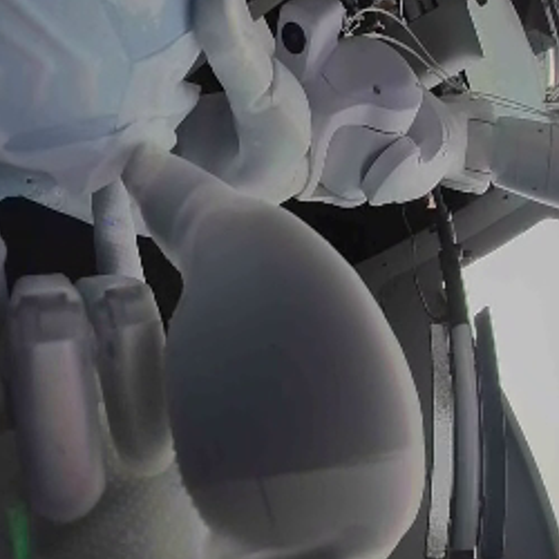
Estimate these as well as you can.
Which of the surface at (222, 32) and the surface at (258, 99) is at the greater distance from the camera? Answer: The surface at (258, 99).
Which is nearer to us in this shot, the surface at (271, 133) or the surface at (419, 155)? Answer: The surface at (271, 133).
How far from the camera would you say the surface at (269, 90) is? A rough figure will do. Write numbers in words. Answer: One hundred thirty-nine millimetres.
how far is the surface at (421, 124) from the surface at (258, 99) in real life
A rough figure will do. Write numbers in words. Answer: One hundred ninety millimetres.
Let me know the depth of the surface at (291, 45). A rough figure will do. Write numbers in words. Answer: One hundred eighty-four millimetres.
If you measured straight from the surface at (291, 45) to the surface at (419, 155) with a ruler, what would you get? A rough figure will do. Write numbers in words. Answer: One hundred twenty-eight millimetres.
